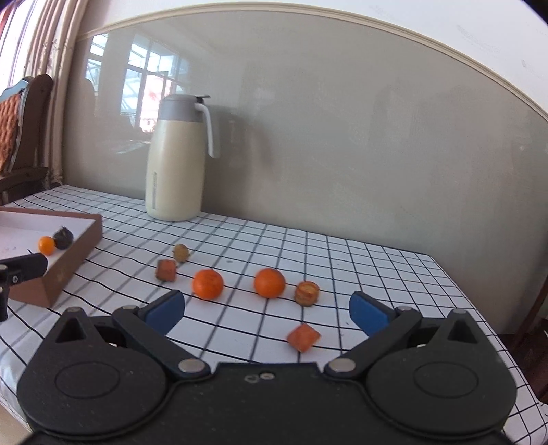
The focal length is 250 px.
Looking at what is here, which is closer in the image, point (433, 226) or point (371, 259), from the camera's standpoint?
point (371, 259)

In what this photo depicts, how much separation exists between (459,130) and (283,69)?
485 mm

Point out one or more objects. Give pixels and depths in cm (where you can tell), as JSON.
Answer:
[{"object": "small brownish fruit", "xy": [180, 252], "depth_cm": 38.3}, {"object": "cream thermos jug", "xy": [178, 159], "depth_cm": 49.6}, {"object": "dark fruit", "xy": [63, 238], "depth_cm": 33.3}, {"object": "small orange fruit", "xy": [46, 245]}]

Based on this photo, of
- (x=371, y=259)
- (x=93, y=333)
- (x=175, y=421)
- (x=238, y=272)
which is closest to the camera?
(x=175, y=421)

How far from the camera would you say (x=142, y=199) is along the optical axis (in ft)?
2.248

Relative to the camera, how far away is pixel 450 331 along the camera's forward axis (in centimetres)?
6.5

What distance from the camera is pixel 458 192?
0.547 meters

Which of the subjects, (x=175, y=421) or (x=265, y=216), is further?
(x=265, y=216)

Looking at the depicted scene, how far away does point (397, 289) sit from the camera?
16.05 inches

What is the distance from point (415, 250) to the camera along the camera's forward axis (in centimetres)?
61.3

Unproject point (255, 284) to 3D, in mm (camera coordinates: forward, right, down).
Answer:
(341, -18, 70)

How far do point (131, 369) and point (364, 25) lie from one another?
73.9cm

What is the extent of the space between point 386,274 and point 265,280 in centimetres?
26.3

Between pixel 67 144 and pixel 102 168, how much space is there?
9.06 inches

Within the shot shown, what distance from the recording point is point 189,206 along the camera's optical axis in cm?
54.7

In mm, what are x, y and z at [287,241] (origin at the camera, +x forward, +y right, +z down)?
(540, 40, 18)

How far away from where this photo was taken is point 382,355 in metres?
0.062

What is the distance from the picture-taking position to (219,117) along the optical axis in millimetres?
588
